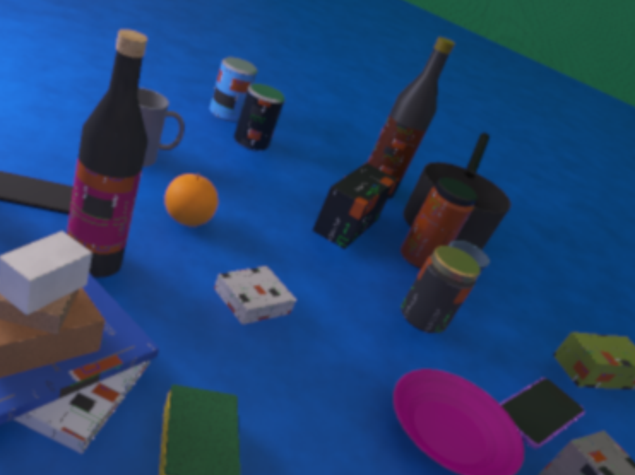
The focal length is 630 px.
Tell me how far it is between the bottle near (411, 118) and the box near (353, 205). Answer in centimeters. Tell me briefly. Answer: Somewhere around 25.4 centimetres.
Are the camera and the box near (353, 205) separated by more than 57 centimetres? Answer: yes
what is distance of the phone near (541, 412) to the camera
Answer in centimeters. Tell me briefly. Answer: Depth: 87.4 centimetres.
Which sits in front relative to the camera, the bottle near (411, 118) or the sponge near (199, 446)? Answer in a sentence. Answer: The sponge is nearer the lens.
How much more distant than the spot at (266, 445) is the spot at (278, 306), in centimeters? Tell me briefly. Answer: 17.4 centimetres more distance.
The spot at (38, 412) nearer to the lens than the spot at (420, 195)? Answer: yes
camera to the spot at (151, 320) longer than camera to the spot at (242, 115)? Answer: no
